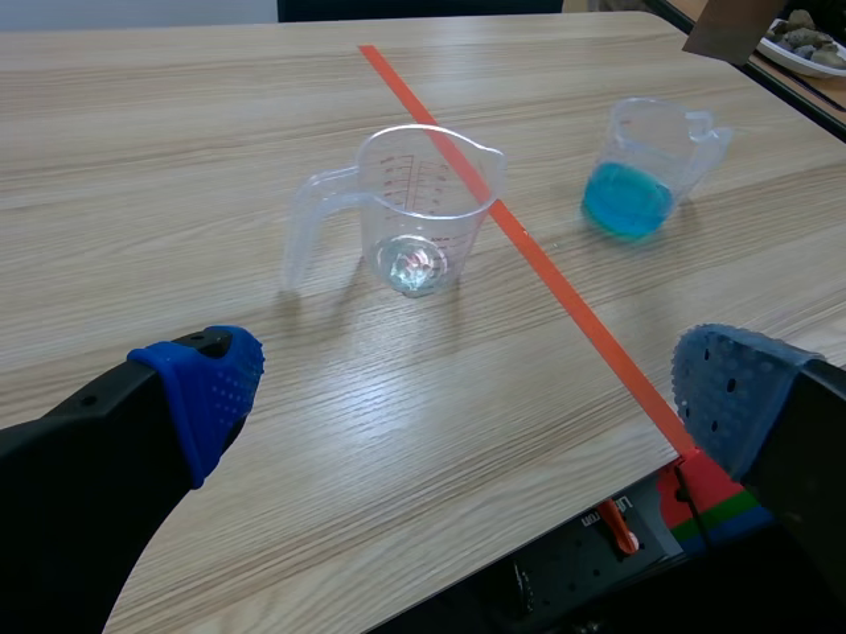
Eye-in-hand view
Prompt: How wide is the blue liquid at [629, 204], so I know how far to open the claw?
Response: approximately 7 centimetres

